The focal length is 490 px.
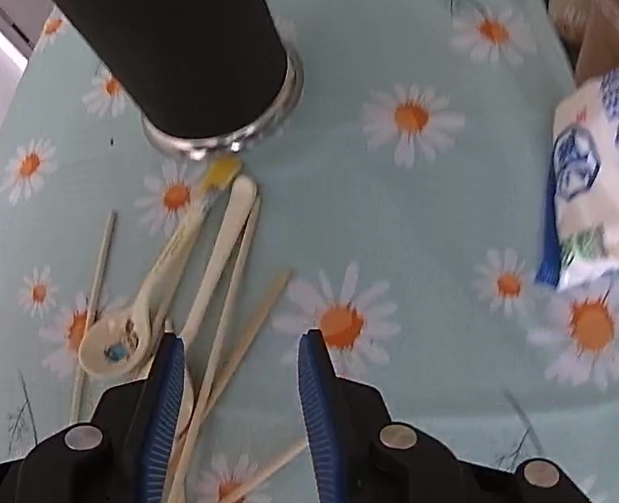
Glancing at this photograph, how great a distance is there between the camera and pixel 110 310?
0.279 metres

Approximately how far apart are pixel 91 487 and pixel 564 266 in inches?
9.27

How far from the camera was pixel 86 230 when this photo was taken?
304mm

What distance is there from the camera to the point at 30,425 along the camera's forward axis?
0.845 feet

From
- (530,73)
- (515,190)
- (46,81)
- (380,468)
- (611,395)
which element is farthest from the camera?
(46,81)

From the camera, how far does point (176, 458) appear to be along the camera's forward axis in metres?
0.236

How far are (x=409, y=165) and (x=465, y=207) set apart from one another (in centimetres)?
4.1

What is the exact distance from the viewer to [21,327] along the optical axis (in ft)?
0.938

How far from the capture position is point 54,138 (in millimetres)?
344

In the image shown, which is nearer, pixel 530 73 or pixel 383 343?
pixel 383 343

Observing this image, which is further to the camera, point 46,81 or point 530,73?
point 46,81

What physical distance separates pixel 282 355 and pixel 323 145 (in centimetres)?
12.8

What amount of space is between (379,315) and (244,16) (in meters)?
0.174

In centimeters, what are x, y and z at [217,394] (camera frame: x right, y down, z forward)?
(-4.6, 7.5, 24.4)

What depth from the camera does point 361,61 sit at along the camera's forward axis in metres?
0.311

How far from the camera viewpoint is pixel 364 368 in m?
0.240

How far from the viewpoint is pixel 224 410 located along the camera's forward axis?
244 mm

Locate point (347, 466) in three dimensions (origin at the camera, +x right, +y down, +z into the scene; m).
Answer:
(0.007, 0.037, 0.078)

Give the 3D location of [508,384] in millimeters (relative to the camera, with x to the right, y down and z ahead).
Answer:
(101, 66, 222)

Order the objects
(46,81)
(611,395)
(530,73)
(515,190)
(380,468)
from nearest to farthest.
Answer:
1. (380,468)
2. (611,395)
3. (515,190)
4. (530,73)
5. (46,81)

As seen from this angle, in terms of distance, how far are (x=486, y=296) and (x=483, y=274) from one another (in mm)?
12

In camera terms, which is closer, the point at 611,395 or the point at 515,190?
the point at 611,395

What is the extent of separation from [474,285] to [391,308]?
46 millimetres
